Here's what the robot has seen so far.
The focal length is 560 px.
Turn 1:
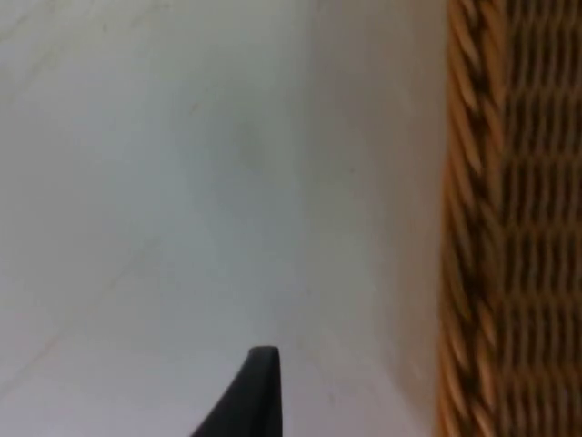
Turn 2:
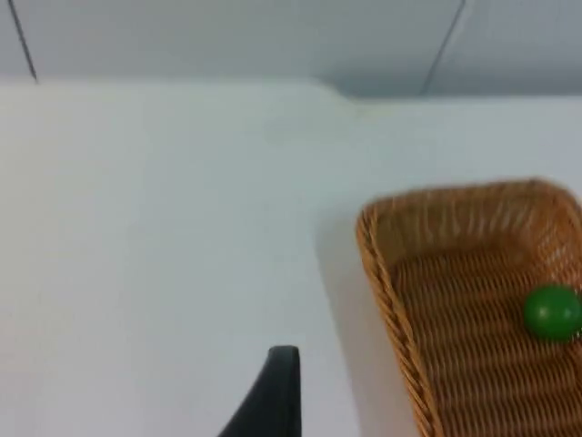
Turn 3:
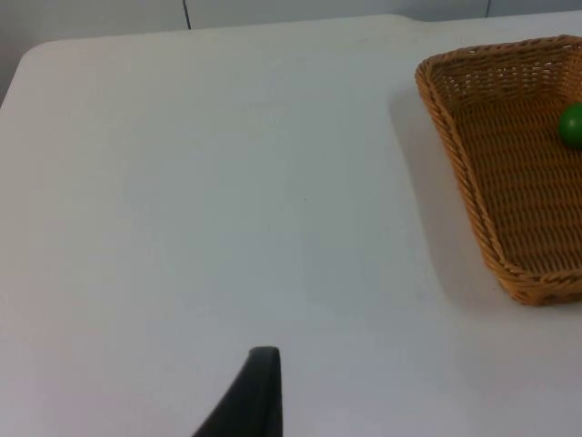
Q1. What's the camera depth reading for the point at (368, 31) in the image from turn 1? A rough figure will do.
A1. The range from the camera to the point at (368, 31) in the image from turn 1 is 219 millimeters.

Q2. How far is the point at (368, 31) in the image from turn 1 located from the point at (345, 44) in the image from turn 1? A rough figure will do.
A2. Straight-line distance, the point at (368, 31) in the image from turn 1 to the point at (345, 44) in the image from turn 1: 11 millimeters.

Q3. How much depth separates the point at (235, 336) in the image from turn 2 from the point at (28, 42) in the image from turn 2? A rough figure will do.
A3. Along the optical axis, the point at (28, 42) in the image from turn 2 is offset behind the point at (235, 336) in the image from turn 2 by 83 millimeters.

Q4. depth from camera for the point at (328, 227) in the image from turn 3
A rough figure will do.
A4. The estimated depth of the point at (328, 227) in the image from turn 3 from the camera is 523 millimeters.

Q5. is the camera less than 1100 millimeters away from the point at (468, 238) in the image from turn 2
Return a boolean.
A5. true

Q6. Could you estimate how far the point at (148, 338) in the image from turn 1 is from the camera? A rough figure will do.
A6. The point at (148, 338) in the image from turn 1 has a depth from the camera of 199 millimeters.

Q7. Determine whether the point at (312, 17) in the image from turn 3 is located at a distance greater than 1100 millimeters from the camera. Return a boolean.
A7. false

